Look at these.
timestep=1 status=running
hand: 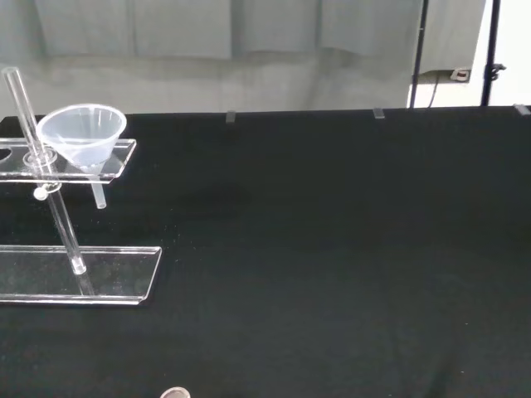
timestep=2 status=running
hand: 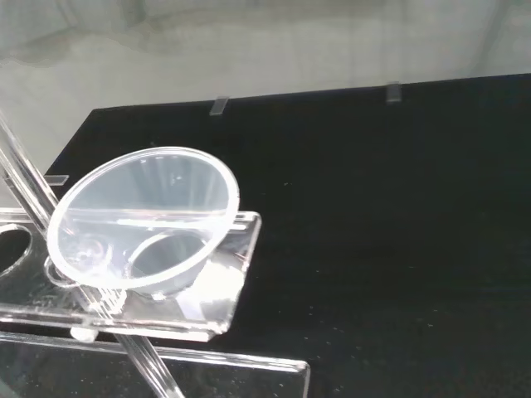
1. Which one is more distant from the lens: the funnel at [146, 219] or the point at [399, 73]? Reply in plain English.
The point at [399, 73] is more distant.
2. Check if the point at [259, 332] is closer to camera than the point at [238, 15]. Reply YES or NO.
YES
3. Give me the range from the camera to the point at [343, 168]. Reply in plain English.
Close to 58.6 centimeters.
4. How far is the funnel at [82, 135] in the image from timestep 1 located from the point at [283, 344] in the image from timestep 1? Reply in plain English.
roughly 33.0 centimeters
